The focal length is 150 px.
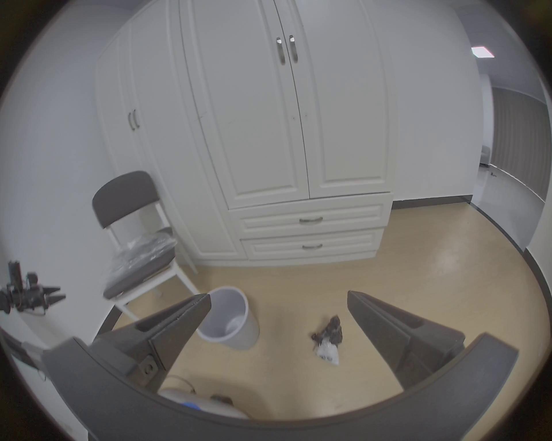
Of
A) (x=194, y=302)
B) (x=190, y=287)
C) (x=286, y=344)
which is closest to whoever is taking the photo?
(x=194, y=302)

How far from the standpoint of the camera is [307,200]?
0.65m

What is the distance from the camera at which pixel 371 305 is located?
6.7 cm

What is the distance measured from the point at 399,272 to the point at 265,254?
808 mm

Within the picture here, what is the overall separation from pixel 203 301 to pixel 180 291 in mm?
1089

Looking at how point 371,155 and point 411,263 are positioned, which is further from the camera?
point 411,263

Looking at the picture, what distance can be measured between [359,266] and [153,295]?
1.45 meters

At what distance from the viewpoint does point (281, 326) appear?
0.61 m

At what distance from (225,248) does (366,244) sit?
83.7cm

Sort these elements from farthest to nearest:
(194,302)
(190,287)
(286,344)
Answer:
(190,287) → (286,344) → (194,302)

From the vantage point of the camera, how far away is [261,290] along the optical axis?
0.81 metres

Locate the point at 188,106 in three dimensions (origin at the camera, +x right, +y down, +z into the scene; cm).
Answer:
(-36.6, -47.8, 47.0)

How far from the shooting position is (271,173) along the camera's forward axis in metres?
0.61

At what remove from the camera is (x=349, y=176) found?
57.4 cm

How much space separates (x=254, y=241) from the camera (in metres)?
0.83

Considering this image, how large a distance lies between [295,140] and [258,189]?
261 millimetres

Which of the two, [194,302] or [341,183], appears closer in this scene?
[194,302]

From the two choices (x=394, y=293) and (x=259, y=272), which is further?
(x=259, y=272)

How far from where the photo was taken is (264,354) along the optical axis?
0.51 meters

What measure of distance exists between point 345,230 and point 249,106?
705mm

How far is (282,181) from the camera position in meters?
0.62

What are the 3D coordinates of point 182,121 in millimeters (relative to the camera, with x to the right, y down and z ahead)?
(-406, -431, 506)

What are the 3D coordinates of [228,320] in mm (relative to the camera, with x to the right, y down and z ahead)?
(-238, 496, 641)
